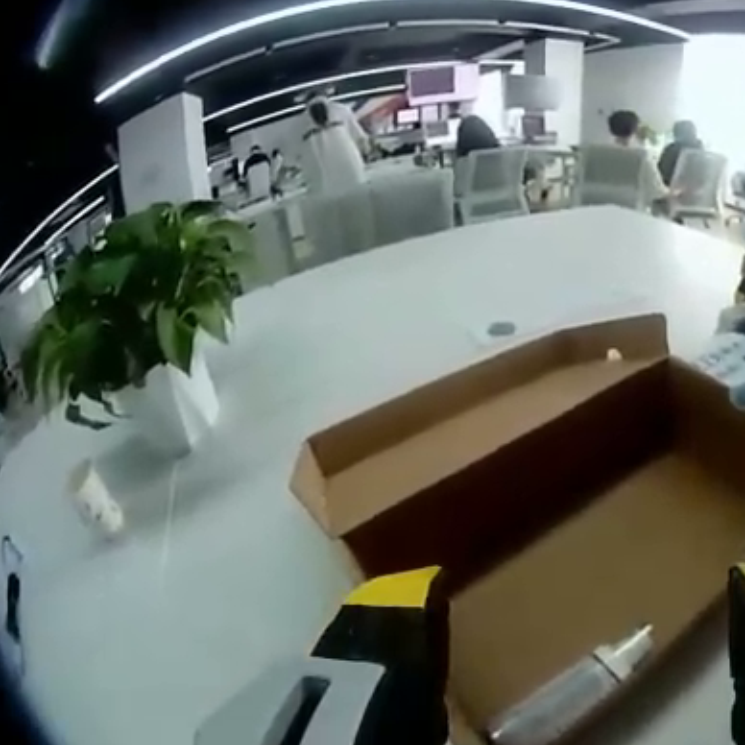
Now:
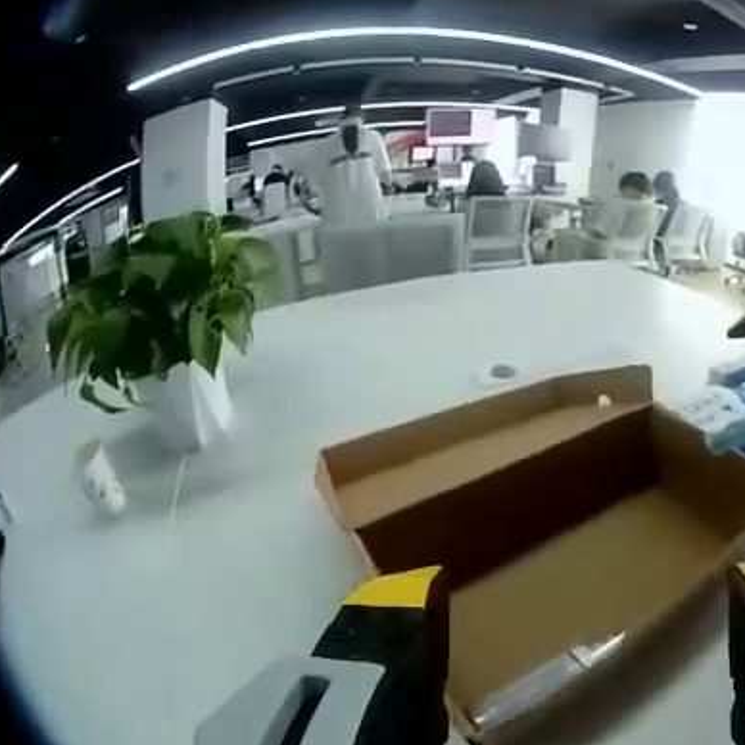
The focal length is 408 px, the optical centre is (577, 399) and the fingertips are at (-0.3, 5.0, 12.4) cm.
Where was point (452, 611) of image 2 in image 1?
[452, 616]
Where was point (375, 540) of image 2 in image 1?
[364, 544]
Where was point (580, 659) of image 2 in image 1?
[604, 660]
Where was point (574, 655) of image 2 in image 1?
[597, 656]
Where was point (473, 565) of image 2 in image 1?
[478, 557]
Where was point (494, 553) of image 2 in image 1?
[503, 539]
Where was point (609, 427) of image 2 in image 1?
[622, 386]
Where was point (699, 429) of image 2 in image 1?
[722, 383]
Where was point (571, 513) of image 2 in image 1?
[587, 485]
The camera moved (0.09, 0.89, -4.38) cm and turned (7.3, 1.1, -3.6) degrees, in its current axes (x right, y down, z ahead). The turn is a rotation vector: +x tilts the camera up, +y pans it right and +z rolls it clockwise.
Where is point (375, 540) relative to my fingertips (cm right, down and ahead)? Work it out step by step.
Match in image 1: (364, 544)
Lens distortion: noticeable, but triangulation still works here
With the camera's turn undone = (364, 544) rotated by (-7.3, -1.1, 3.6) degrees = (331, 592)
Shift in y = 592 − 540 = 52 px
Pixels from centre = 592 − 399 = 193 px
Depth = (focal length × move down − pixels from centre × move ahead) ÷ shift = (408 × 0.89 − 193 × (-4.38)) ÷ 52 = (363.12 − (-845.34)) ÷ 52 = 1208.46 ÷ 52 = 23.2 cm
Right of the camera ≈ -13.2 cm
Down from the camera ≈ 9.3 cm
Offset = (right, down, depth) − fingertips = (-13.2, 9.3, 23.2) − (-0.3, 5.0, 12.4) = (-12.9, 4.3, 10.8) cm
Between the fingers? no
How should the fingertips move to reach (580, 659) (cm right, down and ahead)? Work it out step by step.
Match in image 1: (604, 660)
Lens distortion: noticeable, but triangulation still works here
With the camera's turn undone = (604, 660) rotated by (-7.3, -1.1, 3.6) degrees = (579, 741)
Shift in y = 741 − 659 = 82 px
Pixels from centre = 741 − 399 = 342 px
Depth = (focal length × move down − pixels from centre × move ahead) ÷ shift = (408 × 0.89 − 342 × (-4.38)) ÷ 82 = (363.12 − (-1497.96)) ÷ 82 = 1861.08 ÷ 82 = 22.7 cm
Right of the camera ≈ 0.2 cm
Down from the camera ≈ 17.0 cm
Offset = (right, down, depth) − fingertips = (0.2, 17.0, 22.7) − (-0.3, 5.0, 12.4) = (0.5, 12.0, 10.3) cm
Between the fingers? no
